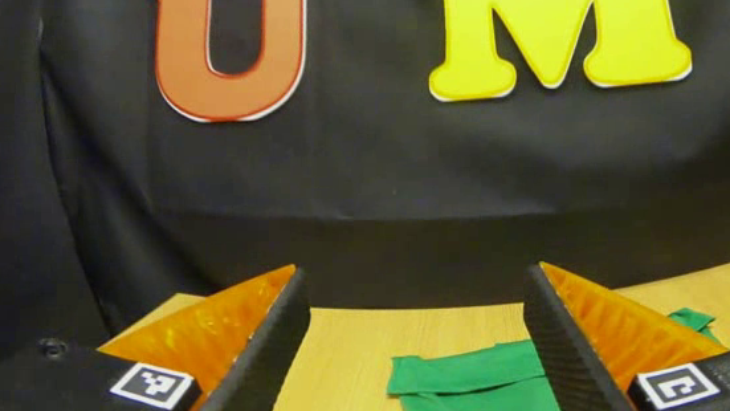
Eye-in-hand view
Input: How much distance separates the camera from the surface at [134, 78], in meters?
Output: Roughly 0.635m.
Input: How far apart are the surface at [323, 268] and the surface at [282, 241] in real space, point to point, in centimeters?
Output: About 7.6cm, straight-line.
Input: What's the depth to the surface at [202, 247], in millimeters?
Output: That's 676mm.
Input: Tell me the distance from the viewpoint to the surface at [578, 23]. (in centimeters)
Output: About 47.0cm from the camera.
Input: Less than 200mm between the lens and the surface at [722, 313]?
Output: no
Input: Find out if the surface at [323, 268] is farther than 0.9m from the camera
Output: no
